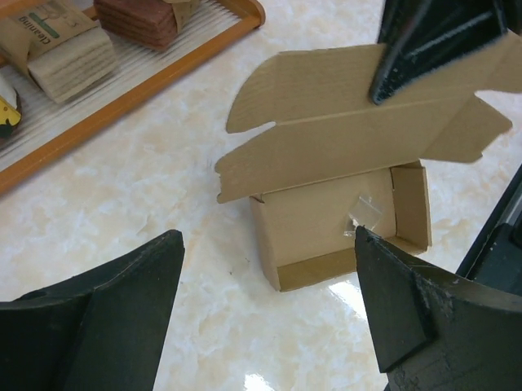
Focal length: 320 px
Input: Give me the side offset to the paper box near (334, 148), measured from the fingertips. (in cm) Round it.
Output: Something like 6 cm to the right.
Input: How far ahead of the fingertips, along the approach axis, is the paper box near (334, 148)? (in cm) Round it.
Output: Approximately 12 cm.
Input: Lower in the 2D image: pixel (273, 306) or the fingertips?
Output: In the 2D image, pixel (273, 306) appears lower than the fingertips.
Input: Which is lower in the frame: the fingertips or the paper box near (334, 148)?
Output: In the frame, the fingertips appear lower than the paper box near (334, 148).
